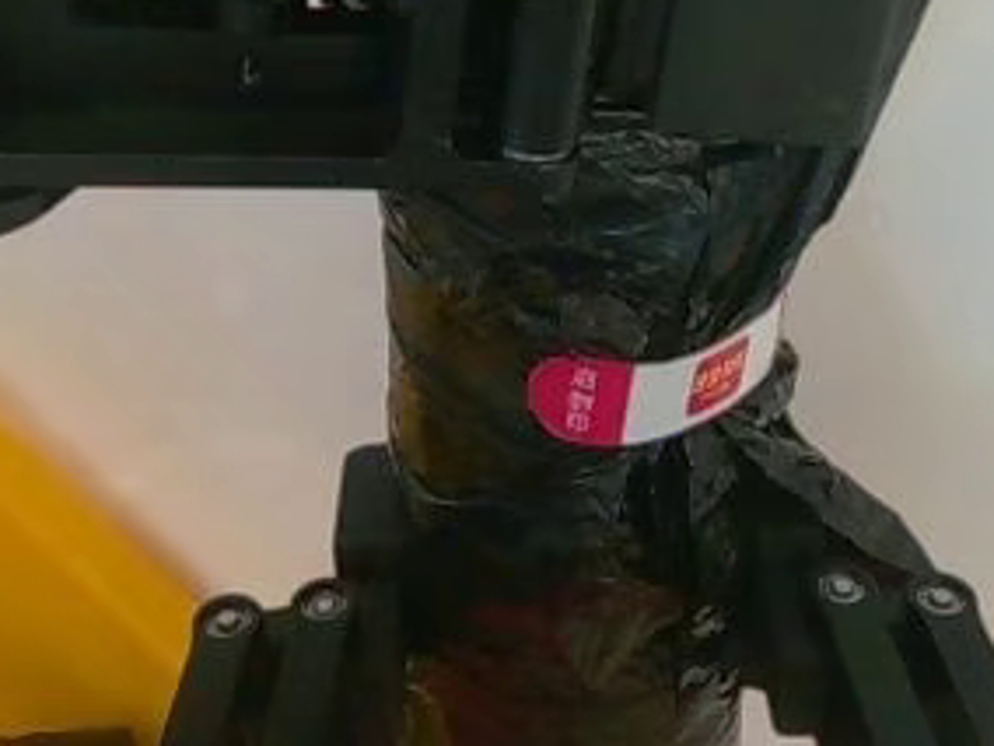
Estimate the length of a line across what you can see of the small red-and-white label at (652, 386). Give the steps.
Physical size ~ 2.6 cm
Edges: (536, 416), (771, 357)
Size in the image = sqrt((771 - 536)**2 + (416 - 357)**2) = 242 px
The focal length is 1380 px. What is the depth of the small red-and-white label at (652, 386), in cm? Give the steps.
Depth = focal length * physical size / size in the image = 1380 * 2.6 / 242 = 14.8 cm
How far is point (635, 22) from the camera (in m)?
0.115
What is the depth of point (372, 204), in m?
0.272
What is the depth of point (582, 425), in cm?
14.1
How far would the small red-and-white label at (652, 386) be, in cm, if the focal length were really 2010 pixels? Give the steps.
Depth = focal length * physical size / size in the image = 2010 * 2.6 / 242 = 21.6 cm
